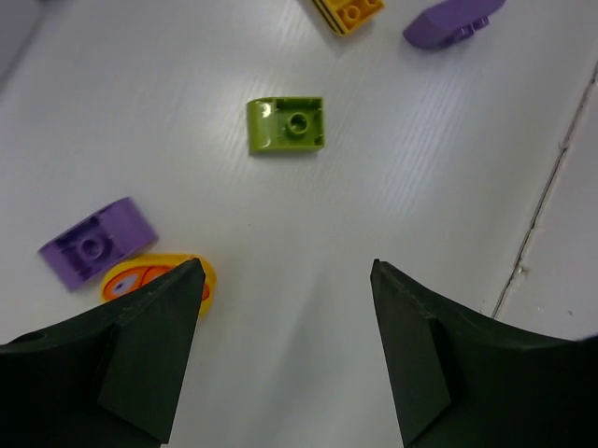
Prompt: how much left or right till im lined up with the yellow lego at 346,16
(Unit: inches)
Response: 1.4 inches right

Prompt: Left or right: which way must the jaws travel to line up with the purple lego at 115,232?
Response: left

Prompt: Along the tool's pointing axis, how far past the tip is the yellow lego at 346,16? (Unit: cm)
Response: around 16.4 centimeters

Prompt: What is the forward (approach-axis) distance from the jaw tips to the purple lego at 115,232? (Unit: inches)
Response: around 2.1 inches

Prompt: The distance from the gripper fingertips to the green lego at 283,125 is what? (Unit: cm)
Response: around 11.6 centimeters

